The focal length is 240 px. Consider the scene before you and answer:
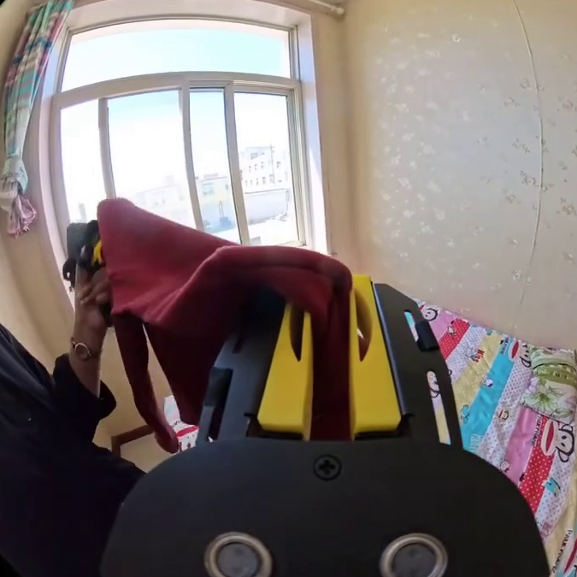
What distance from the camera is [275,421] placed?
0.062 metres

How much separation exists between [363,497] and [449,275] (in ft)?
5.102

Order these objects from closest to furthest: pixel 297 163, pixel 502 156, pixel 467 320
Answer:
pixel 502 156
pixel 467 320
pixel 297 163

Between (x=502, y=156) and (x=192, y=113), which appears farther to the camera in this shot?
(x=192, y=113)

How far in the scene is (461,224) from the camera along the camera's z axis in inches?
42.69

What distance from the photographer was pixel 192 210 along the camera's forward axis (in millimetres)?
1406

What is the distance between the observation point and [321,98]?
4.586 feet

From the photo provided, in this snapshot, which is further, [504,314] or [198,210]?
[198,210]

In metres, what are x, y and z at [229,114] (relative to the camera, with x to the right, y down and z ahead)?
(-0.438, -1.160, 1.346)

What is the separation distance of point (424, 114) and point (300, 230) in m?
1.241

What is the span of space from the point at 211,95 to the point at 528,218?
202.5 cm

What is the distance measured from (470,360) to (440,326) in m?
0.313

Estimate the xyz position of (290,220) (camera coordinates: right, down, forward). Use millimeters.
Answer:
(7, -533, 1848)

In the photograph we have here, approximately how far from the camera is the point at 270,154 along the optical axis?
161.3 cm

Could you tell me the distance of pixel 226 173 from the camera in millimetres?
1481

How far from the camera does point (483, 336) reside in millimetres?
1026

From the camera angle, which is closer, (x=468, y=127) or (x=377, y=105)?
(x=468, y=127)

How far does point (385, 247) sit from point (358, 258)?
320 mm

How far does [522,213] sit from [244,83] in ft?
6.270

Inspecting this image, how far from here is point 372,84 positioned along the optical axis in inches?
48.41

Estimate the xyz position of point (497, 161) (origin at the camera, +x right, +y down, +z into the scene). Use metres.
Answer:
(1.015, -0.645, 0.783)

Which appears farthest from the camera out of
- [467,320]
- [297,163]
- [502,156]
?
[297,163]

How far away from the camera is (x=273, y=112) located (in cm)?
152.1
